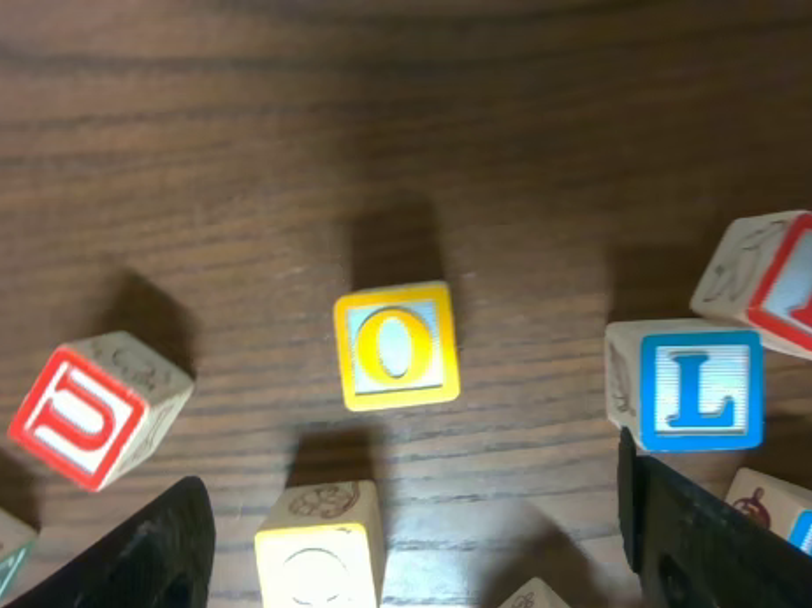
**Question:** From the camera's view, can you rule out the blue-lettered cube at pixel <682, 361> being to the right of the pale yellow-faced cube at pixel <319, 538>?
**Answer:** no

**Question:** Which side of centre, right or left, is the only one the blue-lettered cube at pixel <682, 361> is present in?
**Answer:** right

